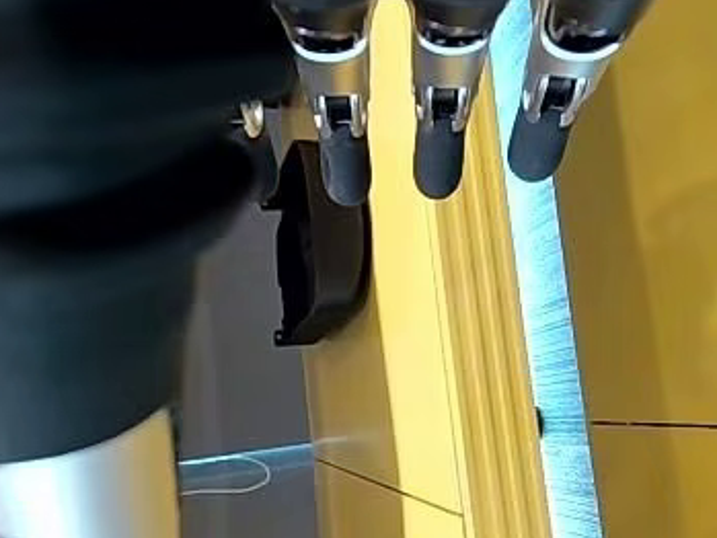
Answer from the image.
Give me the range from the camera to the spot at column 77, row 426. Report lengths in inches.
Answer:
Looks like 2.7 inches.
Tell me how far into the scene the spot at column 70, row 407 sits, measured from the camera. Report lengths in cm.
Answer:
6.6 centimeters.
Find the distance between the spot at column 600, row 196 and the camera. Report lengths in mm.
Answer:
It's roughly 716 millimeters from the lens.
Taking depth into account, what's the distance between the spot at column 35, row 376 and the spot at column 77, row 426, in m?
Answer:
Around 0.007 meters.
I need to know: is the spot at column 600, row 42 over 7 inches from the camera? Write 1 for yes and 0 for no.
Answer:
0
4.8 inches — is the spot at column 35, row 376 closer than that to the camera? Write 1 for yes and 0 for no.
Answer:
1
